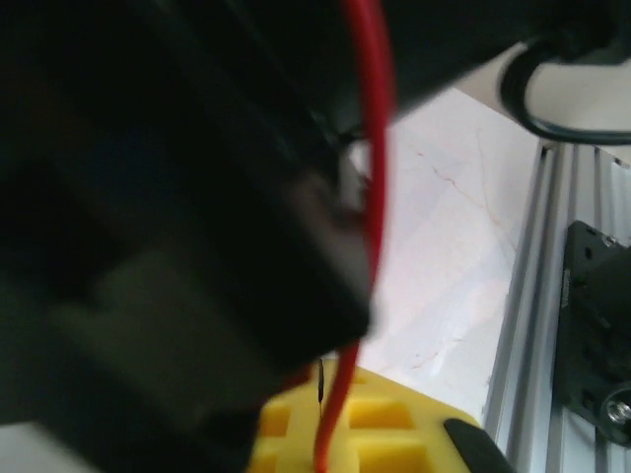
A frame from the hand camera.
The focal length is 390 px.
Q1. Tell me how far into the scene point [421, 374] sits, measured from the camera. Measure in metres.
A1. 0.223 m

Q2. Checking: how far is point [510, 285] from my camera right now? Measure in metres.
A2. 0.293 m

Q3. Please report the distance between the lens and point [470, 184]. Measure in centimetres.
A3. 36.3 cm

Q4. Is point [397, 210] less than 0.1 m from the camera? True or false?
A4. false

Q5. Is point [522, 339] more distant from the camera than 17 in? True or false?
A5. false

